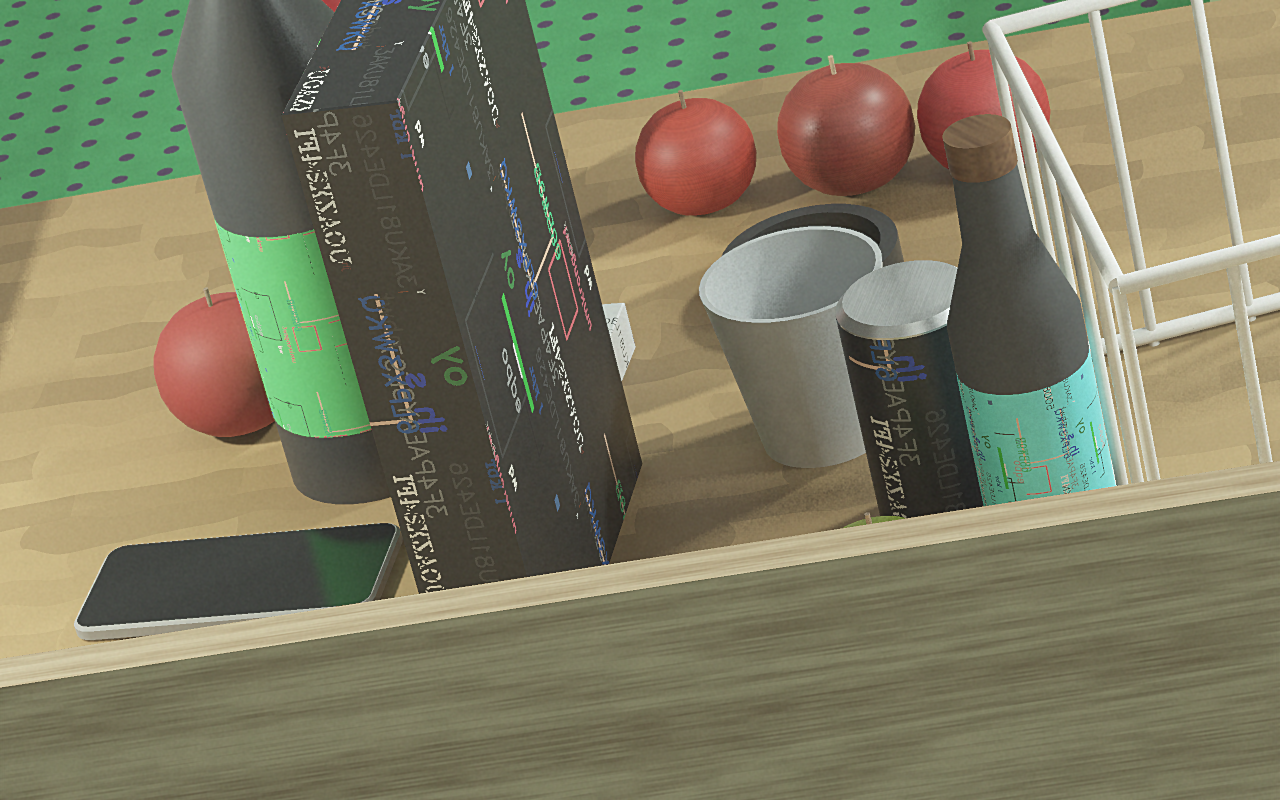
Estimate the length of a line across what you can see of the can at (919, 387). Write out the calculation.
True span ~ 5.0 cm
Edge pixels: (853, 395), (957, 384)
Span in pixels = sqrt((957 - 853)**2 + (395 - 384)**2) = 105 px
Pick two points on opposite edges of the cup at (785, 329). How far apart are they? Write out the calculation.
True span ~ 11.4 cm
Edge pixels: (774, 459), (794, 228)
Span in pixels = sqrt((794 - 774)**2 + (459 - 228)**2) = 232 px
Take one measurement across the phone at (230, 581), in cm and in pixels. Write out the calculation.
True span ~ 15.6 cm
Edge pixels: (87, 595), (392, 567)
Span in pixels = sqrt((392 - 87)**2 + (595 - 567)**2) = 306 px
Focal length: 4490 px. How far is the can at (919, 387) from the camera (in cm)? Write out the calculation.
Distance = focal length * true span / span in pixels = 4490 * 5.0 / 105 = 213.8 cm
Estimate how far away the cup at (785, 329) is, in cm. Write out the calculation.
Distance = focal length * true span / span in pixels = 4490 * 11.4 / 232 = 220.6 cm
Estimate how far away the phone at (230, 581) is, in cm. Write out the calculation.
Distance = focal length * true span / span in pixels = 4490 * 15.6 / 306 = 228.9 cm
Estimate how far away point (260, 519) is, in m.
2.251
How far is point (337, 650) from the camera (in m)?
1.660
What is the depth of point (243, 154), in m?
2.146
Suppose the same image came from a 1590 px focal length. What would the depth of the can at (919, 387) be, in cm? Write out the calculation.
Distance = focal length * true span / span in pixels = 1590 * 5.0 / 105 = 75.7 cm
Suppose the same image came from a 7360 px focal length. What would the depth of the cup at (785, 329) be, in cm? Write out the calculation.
Distance = focal length * true span / span in pixels = 7360 * 11.4 / 232 = 361.7 cm
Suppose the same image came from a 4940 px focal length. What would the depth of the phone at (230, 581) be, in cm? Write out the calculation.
Distance = focal length * true span / span in pixels = 4940 * 15.6 / 306 = 251.8 cm
